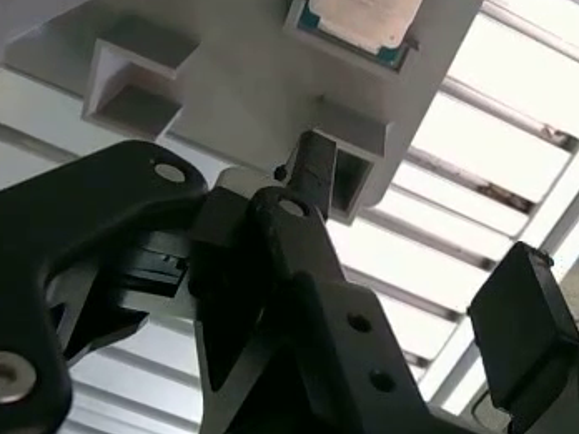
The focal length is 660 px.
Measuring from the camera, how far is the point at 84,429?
46.0 centimetres

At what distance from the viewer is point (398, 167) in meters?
0.327

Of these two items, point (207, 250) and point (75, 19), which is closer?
point (207, 250)

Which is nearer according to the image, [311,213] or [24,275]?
[24,275]

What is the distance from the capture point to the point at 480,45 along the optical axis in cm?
29.6

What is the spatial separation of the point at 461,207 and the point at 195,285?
25.4cm

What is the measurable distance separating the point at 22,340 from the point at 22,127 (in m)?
0.310

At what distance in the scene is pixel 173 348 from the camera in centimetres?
41.3

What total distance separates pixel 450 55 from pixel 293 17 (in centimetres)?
7.2

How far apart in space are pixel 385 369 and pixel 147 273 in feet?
0.143

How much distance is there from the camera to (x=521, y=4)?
286mm

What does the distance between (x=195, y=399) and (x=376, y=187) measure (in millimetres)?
197

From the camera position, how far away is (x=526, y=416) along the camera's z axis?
0.381 feet

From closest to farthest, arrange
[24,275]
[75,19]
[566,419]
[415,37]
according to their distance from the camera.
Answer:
[24,275] < [566,419] < [415,37] < [75,19]

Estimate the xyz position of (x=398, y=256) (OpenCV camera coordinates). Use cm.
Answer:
(6.0, 2.2, 35.8)

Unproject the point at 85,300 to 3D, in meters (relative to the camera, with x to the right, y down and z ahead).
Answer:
(-0.030, 0.013, 0.103)

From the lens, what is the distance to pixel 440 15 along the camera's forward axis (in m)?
0.286

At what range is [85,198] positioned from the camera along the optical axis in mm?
95

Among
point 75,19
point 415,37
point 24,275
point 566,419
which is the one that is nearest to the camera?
point 24,275

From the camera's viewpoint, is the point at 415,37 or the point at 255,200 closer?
the point at 255,200

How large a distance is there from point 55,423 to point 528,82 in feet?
0.935

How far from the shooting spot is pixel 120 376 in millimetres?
431

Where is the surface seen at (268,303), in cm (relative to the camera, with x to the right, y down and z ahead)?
(-0.3, 1.3, 9.6)
